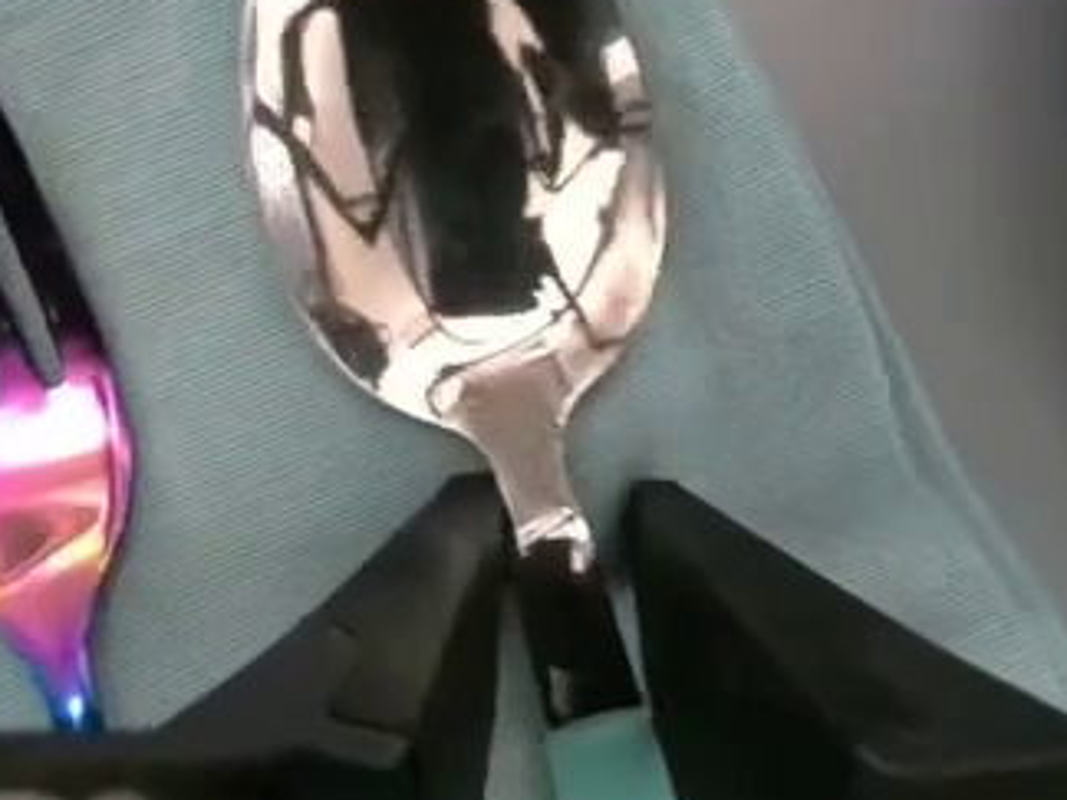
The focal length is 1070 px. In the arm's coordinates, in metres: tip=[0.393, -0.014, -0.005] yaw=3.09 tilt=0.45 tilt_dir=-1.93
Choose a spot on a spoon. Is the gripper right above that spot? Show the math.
Spoon: pixel (452, 172)
Spot straight below the gripper: (573, 532)
Error right in the image ~ -0.014 m
Error up in the image ~ 0.034 m
Image right, in the arm's axes = (cos(yaw), sin(yaw)) = (cos(3.09), sin(3.09)) = (-0.999, 0.052)
Image up, in the arm's axes = (-sin(yaw), cos(yaw)) = (-0.052, -0.999)
Move = error right * image right + error up * image up = -0.014 * (-0.999, 0.052) + 0.034 * (-0.052, -0.999) = (0.012, -0.035) m
Goal = tip + move = (0.393, -0.014) + (0.012, -0.035) = (0.405, -0.049) m
Distance to move = sqrt(0.012**2 + (-0.035)**2) = 0.037 m
Lined up (within 0.02 m)? 0.037 >= 0.02, so no
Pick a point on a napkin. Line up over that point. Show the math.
Napkin: pixel (736, 370)
Spot straight below the gripper: (573, 532)
Error right in the image ~ 0.015 m
Error up in the image ~ 0.016 m
Image right, in the arm's axes = (cos(yaw), sin(yaw)) = (cos(3.09), sin(3.09)) = (-0.999, 0.052)
Image up, in the arm's axes = (-sin(yaw), cos(yaw)) = (-0.052, -0.999)
Move = error right * image right + error up * image up = 0.015 * (-0.999, 0.052) + 0.016 * (-0.052, -0.999) = (-0.016, -0.015) m
Goal = tip + move = (0.393, -0.014) + (-0.016, -0.015) = (0.377, -0.029) m
Distance to move = sqrt((-0.016)**2 + (-0.015)**2) = 0.022 m
Lined up before moving (within 0.02 m)? 0.022 >= 0.02, so no
